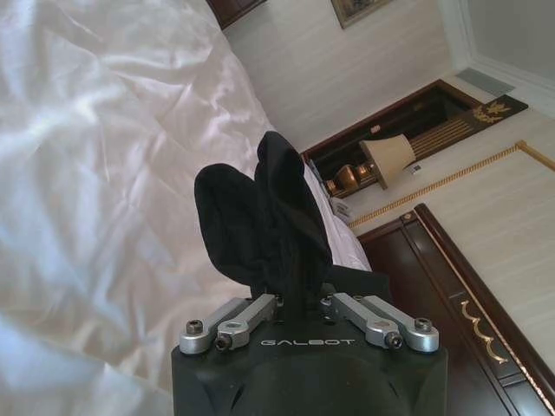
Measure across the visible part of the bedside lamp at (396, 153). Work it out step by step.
Actual size ≈ 32.2 cm
Opposite edges: (372, 165), (411, 146)
Apparent size = √((411 − 372)² + (165 − 146)²) = 43 px
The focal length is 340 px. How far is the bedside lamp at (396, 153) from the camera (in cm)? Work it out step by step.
Depth = focal length × actual size ÷ apparent size = 340 × 32.2 ÷ 43 = 254.6 cm
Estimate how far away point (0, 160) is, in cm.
26.0
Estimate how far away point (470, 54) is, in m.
3.356
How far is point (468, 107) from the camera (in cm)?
296.2
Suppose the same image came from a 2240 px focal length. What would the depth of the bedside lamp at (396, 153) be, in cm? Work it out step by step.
Depth = focal length × actual size ÷ apparent size = 2240 × 32.2 ÷ 43 = 1677.4 cm
